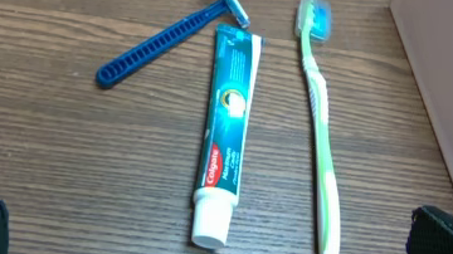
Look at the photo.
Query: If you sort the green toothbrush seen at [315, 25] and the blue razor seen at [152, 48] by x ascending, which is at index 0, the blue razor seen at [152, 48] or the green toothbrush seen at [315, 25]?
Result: the blue razor
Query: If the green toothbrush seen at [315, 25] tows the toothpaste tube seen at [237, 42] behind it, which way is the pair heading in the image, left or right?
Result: right
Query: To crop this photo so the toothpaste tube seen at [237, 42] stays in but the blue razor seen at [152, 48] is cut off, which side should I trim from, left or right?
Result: left
